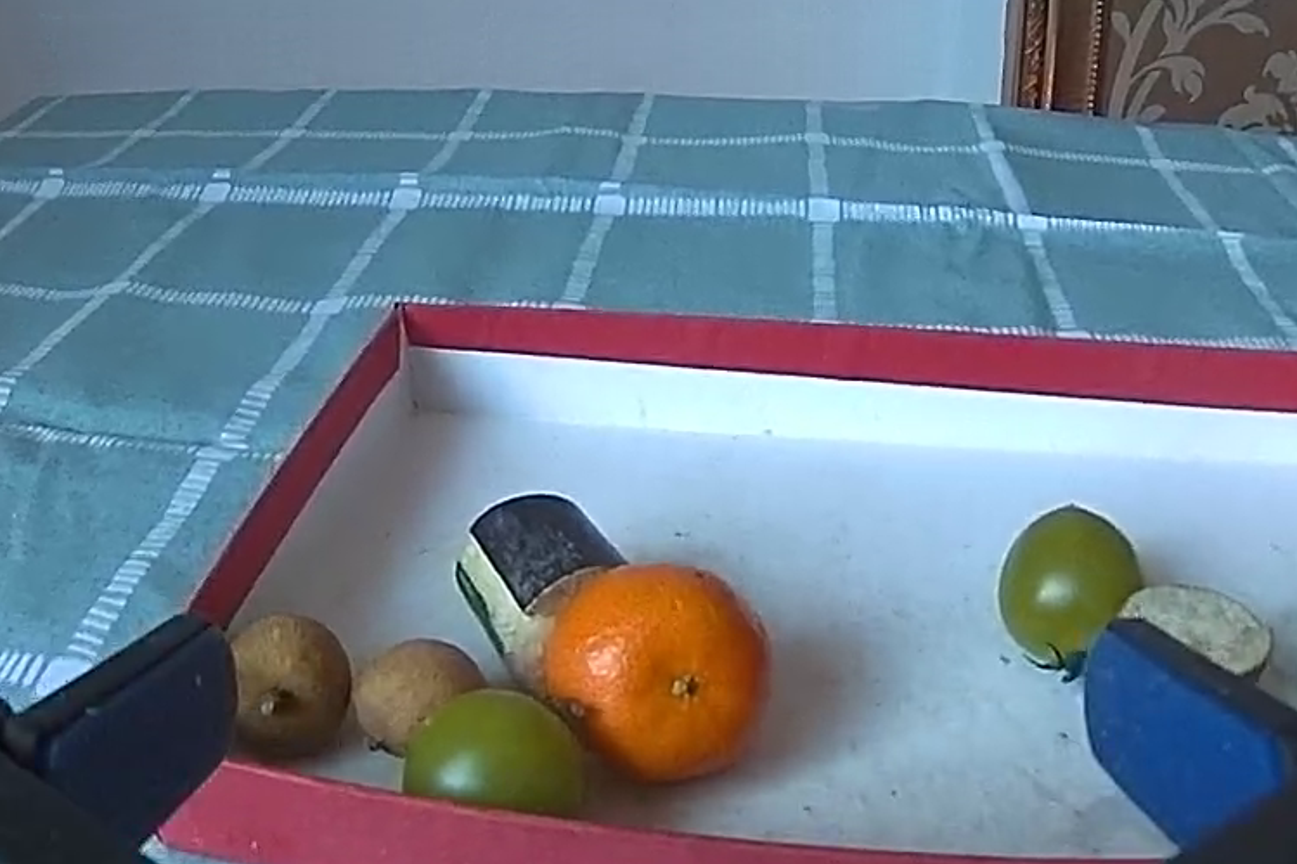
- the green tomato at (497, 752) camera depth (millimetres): 217
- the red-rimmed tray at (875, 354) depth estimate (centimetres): 36.5
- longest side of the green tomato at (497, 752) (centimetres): 3.3
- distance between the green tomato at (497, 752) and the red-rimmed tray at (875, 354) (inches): 7.3
